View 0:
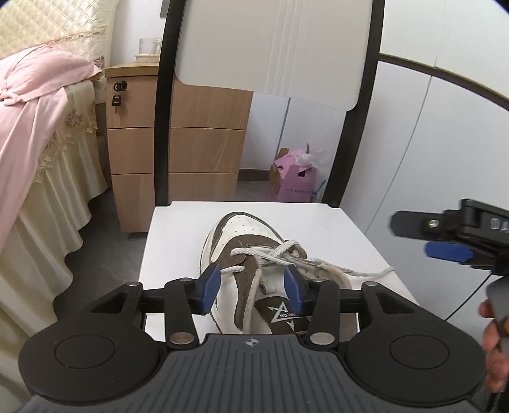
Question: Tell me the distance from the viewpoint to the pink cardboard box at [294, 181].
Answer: 0.852 metres.

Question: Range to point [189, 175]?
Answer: 0.709 metres.

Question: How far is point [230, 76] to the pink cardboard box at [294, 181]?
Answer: 0.592 metres.

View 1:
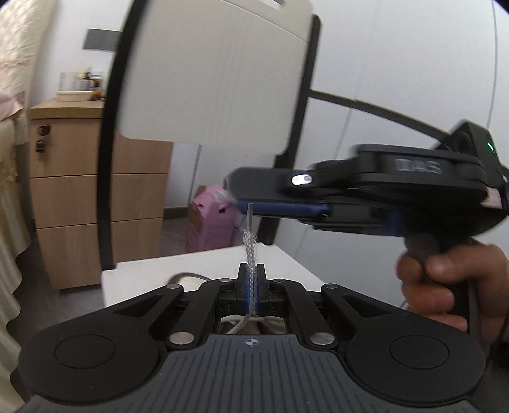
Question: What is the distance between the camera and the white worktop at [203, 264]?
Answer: 0.381 metres.

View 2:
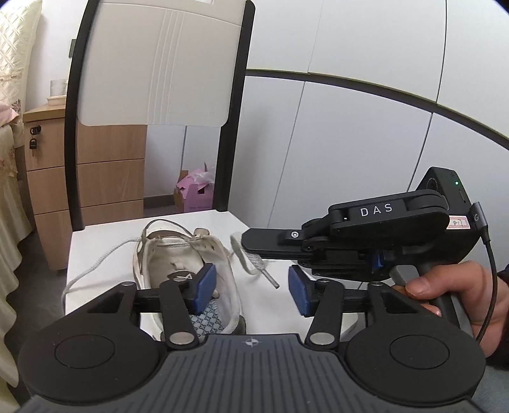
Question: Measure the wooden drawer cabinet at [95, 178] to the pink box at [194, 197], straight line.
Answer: 0.398 metres.

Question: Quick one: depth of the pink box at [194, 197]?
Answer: 0.921 metres.

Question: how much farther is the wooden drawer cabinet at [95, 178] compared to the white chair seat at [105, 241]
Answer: 0.271 metres.

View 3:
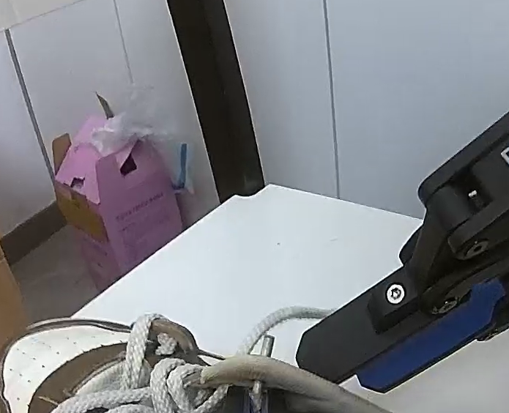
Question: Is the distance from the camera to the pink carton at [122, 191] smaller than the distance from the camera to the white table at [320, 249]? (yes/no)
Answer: No.

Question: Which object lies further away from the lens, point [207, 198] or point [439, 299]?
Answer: Point [207, 198].

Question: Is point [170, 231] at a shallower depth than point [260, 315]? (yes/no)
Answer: No.

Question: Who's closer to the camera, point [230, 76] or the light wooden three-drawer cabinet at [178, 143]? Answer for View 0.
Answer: Point [230, 76].

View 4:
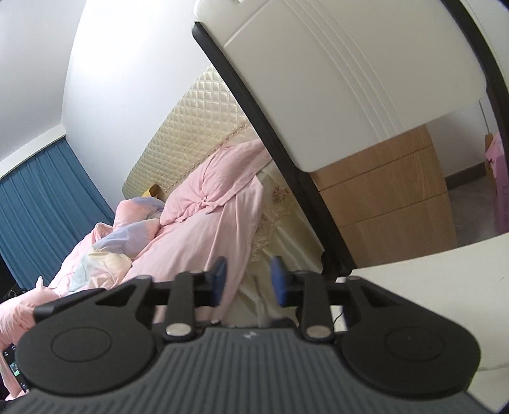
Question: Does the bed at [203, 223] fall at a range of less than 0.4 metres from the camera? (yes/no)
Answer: No.

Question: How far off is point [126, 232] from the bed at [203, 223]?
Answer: 0.514 metres.

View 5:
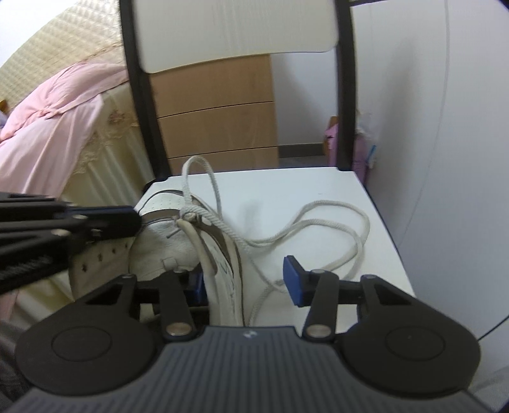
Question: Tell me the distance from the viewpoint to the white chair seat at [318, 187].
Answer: 0.327 metres.

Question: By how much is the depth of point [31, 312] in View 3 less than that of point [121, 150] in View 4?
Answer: 0.923 metres.

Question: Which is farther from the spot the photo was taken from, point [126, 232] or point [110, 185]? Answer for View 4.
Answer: Point [110, 185].

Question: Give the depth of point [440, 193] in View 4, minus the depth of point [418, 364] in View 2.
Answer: 0.453 metres.

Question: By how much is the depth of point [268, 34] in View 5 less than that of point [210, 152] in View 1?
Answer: 0.824 metres.

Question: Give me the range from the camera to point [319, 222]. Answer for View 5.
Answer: 0.270 metres.

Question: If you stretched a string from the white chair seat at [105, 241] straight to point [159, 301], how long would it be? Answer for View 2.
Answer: 0.333 metres.

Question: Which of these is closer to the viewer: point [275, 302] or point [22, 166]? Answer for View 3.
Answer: Point [275, 302].

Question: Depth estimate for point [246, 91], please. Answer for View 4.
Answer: 0.328 metres.

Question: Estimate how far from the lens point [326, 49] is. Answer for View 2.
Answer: 0.499 metres.

